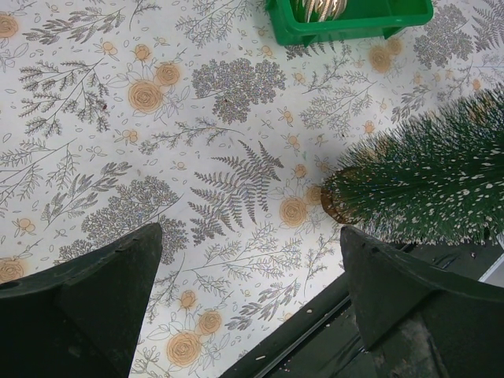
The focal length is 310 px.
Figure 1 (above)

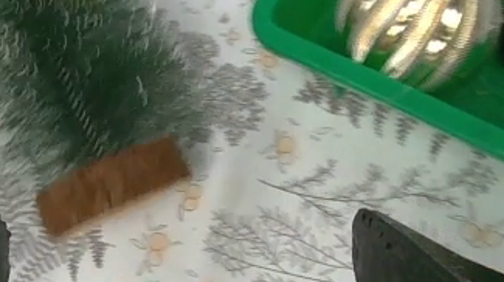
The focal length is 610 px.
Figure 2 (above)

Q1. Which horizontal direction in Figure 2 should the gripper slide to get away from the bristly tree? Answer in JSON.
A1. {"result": "right"}

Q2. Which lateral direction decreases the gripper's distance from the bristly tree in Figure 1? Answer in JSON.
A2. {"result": "right"}

